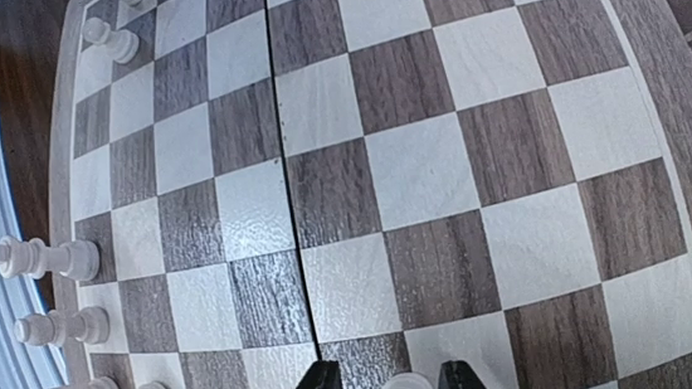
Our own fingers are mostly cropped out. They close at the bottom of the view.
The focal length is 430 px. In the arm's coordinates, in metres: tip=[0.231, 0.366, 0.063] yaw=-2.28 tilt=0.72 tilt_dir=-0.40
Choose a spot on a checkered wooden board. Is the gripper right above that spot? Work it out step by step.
Checkered wooden board: at (378, 151)
Spot straight below the gripper: (411, 359)
Offset right in the image ≈ -0.009 m
Offset up in the image ≈ 0.063 m
Image right, in the arm's axes = (cos(yaw), sin(yaw)) = (cos(-2.28), sin(-2.28)) = (-0.651, -0.759)
Image up, in the arm's axes = (-sin(yaw), cos(yaw)) = (0.759, -0.651)
Move = offset right × image right + offset up × image up = -0.009 × (-0.651, -0.759) + 0.063 × (0.759, -0.651) = (0.054, -0.034) m
New position = tip + move = (0.231, 0.366) + (0.054, -0.034) = (0.285, 0.332) m
Distance to move = √(0.054² + (-0.034)²) = 0.064 m
Lined up (within 0.02 m)? 0.064 ≥ 0.02, so no
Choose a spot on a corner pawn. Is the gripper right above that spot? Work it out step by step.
Corner pawn: at (120, 44)
Spot straight below the gripper: (411, 359)
Offset right in the image ≈ -0.127 m
Offset up in the image ≈ 0.120 m
Image right, in the arm's axes = (cos(yaw), sin(yaw)) = (cos(-2.28), sin(-2.28)) = (-0.651, -0.759)
Image up, in the arm's axes = (-sin(yaw), cos(yaw)) = (0.759, -0.651)
Move = offset right × image right + offset up × image up = -0.127 × (-0.651, -0.759) + 0.120 × (0.759, -0.651) = (0.174, 0.018) m
New position = tip + move = (0.231, 0.366) + (0.174, 0.018) = (0.405, 0.384) m
Distance to move = √(0.174² + 0.018²) = 0.175 m
Lined up (within 0.02 m)? 0.175 ≥ 0.02, so no
